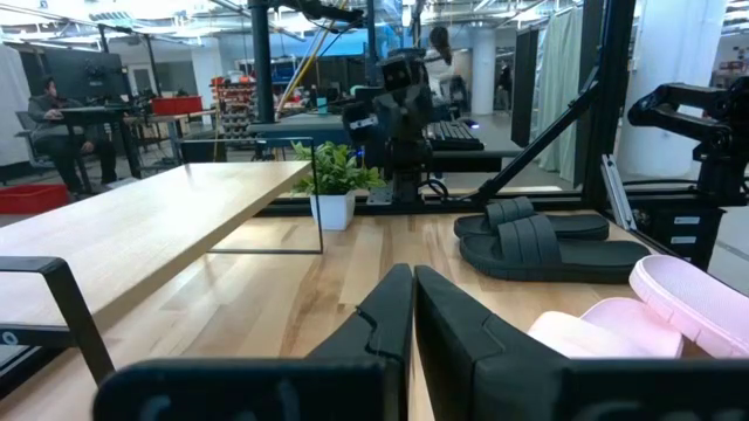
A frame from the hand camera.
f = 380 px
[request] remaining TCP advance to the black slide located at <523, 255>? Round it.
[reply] 35 centimeters
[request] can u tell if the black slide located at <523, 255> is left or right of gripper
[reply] right
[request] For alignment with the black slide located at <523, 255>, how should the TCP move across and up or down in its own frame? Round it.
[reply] right: 18 centimeters, then down: 16 centimeters
